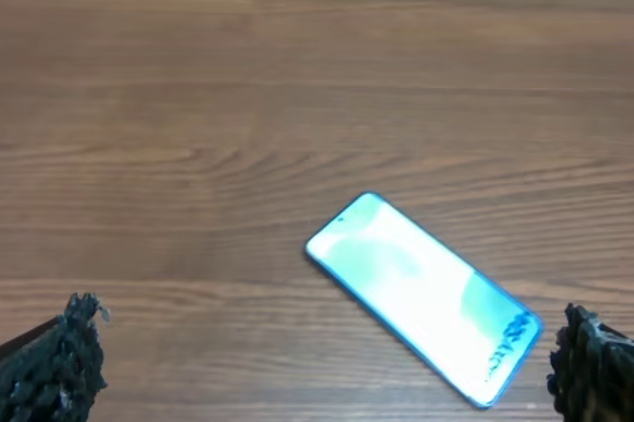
The real-world length of the phone comes to approximately 15.6 centimeters.
As far as I can tell, the phone is 31.6 centimeters from the camera.
